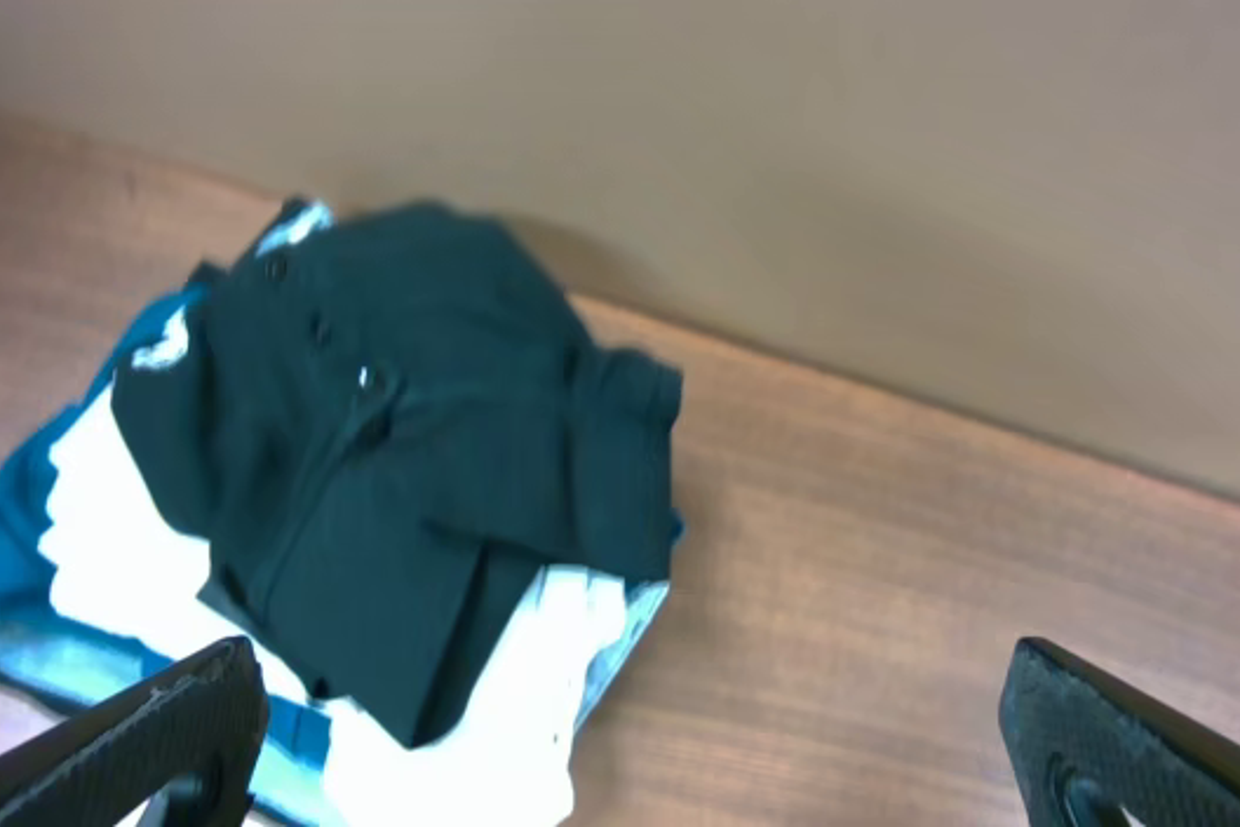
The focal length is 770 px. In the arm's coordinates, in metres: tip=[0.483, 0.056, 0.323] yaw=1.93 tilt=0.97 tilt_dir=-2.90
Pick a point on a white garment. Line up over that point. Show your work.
White garment: pixel (484, 778)
Going straight down, the gripper lands at: (534, 771)
Offset right in the image ~ -0.018 m
Offset up in the image ~ -0.003 m
Image right, in the arm's axes = (cos(yaw), sin(yaw)) = (cos(1.93), sin(1.93)) = (-0.352, 0.936)
Image up, in the arm's axes = (-sin(yaw), cos(yaw)) = (-0.936, -0.352)
Move = offset right * image right + offset up * image up = -0.018 * (-0.352, 0.936) + (-0.003) * (-0.936, -0.352) = (0.009, -0.016) m
Target = tip + move = (0.483, 0.056) + (0.009, -0.016) = (0.492, 0.040) m
Distance to move = sqrt(0.009**2 + (-0.016)**2) = 0.018 m
Lined up already (within 0.02 m)? 0.018 < 0.02, so yes
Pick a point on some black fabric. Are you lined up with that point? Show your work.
Black fabric: pixel (395, 435)
Going straight down, the gripper lands at: (534, 771)
Offset right in the image ~ -0.061 m
Offset up in the image ~ 0.105 m
Image right, in the arm's axes = (cos(yaw), sin(yaw)) = (cos(1.93), sin(1.93)) = (-0.352, 0.936)
Image up, in the arm's axes = (-sin(yaw), cos(yaw)) = (-0.936, -0.352)
Move = offset right * image right + offset up * image up = -0.061 * (-0.352, 0.936) + 0.105 * (-0.936, -0.352) = (-0.077, -0.094) m
Target = tip + move = (0.483, 0.056) + (-0.077, -0.094) = (0.406, -0.038) m
Distance to move = sqrt((-0.077)**2 + (-0.094)**2) = 0.122 m
Lined up (within 0.02 m)? 0.122 >= 0.02, so no
